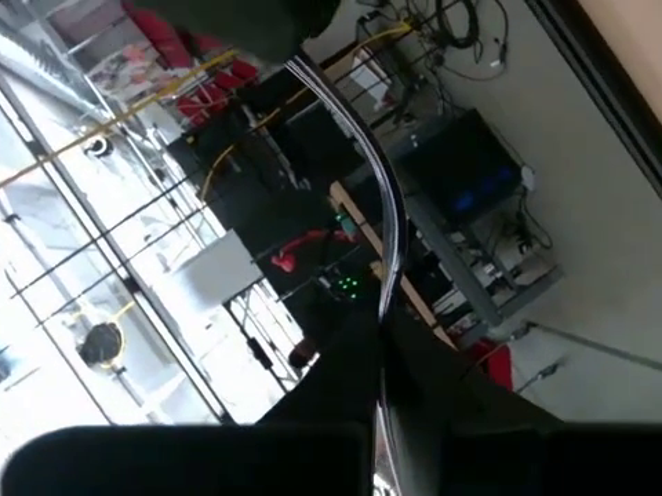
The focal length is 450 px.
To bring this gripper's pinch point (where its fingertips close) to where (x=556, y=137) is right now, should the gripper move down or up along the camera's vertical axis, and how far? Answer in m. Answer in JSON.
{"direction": "up", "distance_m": 0.506}

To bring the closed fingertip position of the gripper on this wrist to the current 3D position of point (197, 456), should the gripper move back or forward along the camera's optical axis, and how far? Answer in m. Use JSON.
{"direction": "back", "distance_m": 0.072}

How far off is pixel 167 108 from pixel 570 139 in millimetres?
2843

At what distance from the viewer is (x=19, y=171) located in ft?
11.292

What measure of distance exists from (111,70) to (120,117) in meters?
0.408

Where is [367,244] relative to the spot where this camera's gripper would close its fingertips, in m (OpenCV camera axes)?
(0.205, -0.040, 2.539)

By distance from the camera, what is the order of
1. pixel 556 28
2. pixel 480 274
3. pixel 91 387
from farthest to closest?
pixel 91 387 > pixel 480 274 > pixel 556 28

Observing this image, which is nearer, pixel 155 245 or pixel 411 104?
pixel 411 104

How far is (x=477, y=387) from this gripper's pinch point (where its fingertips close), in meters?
0.044

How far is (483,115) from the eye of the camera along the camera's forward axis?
2344 millimetres

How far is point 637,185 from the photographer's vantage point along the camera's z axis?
166.5 cm

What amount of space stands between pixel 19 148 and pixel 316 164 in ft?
7.560

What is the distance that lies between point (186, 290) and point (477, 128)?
2388 millimetres

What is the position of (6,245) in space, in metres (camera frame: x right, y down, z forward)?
(-2.435, -0.015, 3.416)

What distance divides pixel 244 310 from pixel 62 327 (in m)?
1.398

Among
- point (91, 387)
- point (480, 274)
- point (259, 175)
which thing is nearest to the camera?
point (480, 274)

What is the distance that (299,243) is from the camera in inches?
120.49

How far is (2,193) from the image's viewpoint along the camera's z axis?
3.441 meters

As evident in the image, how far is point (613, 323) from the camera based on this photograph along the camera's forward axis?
99.47 inches

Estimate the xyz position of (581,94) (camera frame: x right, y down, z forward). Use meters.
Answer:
(0.934, -0.573, 1.627)

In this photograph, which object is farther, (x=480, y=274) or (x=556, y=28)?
(x=480, y=274)

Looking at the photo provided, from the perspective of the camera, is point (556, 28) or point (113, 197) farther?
point (113, 197)

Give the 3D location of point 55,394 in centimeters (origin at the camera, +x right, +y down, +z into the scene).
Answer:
(-206.8, 110.6, 340.1)

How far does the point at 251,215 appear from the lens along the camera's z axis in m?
3.113

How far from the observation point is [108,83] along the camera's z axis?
3.542 metres

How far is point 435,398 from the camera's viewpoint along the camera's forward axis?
0.064m

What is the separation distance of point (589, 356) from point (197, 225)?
3.038 metres
